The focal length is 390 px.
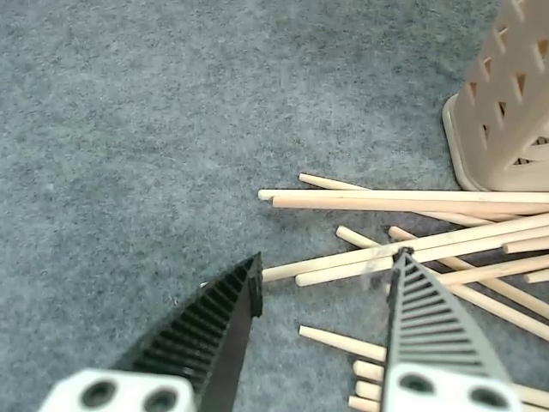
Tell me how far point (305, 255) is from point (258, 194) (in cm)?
4.1

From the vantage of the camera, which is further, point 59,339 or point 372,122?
point 372,122

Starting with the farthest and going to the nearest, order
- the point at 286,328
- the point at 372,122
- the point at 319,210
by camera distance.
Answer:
the point at 372,122, the point at 319,210, the point at 286,328

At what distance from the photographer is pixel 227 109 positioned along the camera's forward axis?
230mm

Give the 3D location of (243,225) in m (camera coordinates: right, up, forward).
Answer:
(-0.016, -0.009, 0.196)

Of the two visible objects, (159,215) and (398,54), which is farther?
(398,54)

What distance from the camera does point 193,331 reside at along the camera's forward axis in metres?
0.093

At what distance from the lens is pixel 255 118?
227 millimetres

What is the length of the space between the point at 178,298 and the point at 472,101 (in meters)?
0.170

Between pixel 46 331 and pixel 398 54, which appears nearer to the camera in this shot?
pixel 46 331

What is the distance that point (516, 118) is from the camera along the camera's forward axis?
153mm

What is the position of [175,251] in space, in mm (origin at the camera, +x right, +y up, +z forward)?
(-49, -21, 192)

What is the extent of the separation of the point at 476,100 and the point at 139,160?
177 mm

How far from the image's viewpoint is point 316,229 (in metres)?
0.193

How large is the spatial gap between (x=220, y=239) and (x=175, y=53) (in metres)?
0.137

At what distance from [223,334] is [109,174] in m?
0.152

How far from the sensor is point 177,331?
3.60 inches

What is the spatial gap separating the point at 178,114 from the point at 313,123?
8.0 cm

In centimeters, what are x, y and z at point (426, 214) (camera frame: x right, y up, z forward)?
(7.3, -0.3, 18.6)

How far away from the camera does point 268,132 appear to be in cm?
22.1

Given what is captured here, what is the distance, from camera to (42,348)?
175mm

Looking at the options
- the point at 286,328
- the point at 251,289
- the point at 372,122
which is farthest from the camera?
the point at 372,122

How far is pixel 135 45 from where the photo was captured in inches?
10.24
